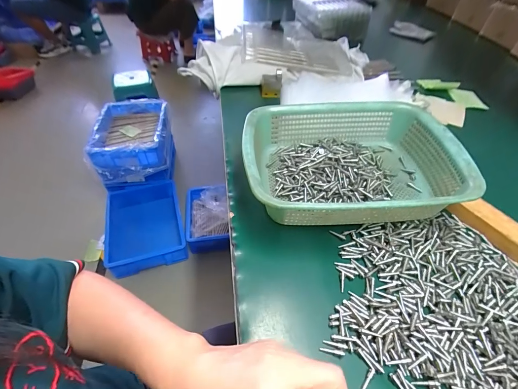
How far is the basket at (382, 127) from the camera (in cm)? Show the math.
Endpoints: (244, 172), (473, 159)
Actual span ≈ 34.7 cm
Span in the image = √((473 − 244)² + (172 − 159)²) = 229 px
Focal length ≈ 280 px
Depth = focal length × actual span ÷ span in the image = 280 × 34.7 ÷ 229 = 42.4 cm
